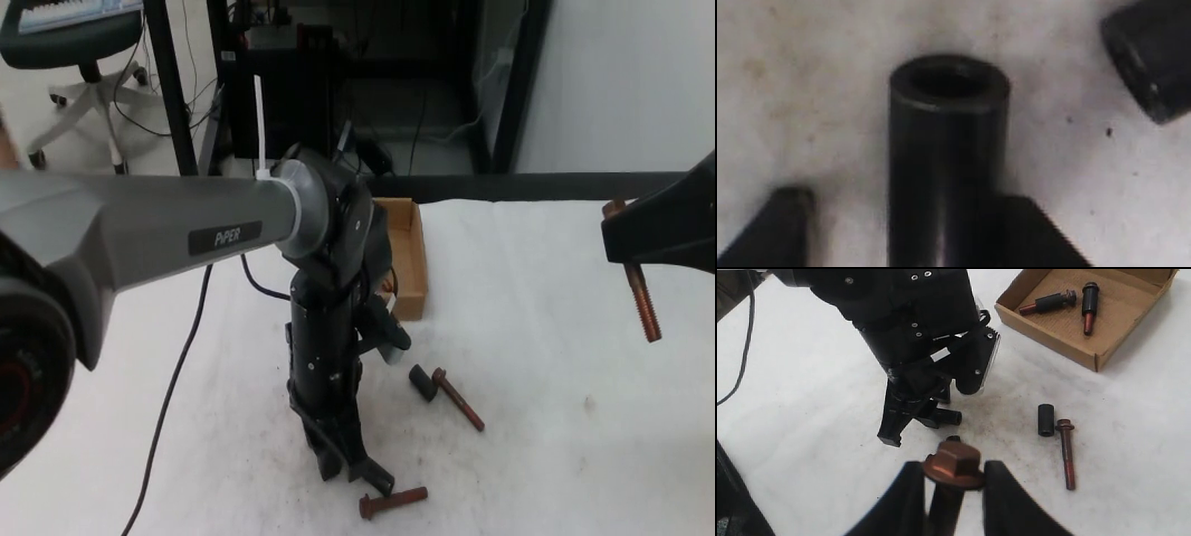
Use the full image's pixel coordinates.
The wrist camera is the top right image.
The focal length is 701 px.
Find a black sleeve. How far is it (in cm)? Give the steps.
Position in the image: (946, 177)
Edges: (890, 173), (998, 180)
Apparent size = sqrt((998 - 890)**2 + (180 - 173)**2) = 108 px
Physical size ~ 1.6 cm
Distance from the camera = focal length * physical size / apparent size = 701 * 1.6 / 108 = 10.4 cm
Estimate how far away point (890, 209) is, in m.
0.107
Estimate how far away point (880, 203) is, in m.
0.119
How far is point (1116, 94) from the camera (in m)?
0.115
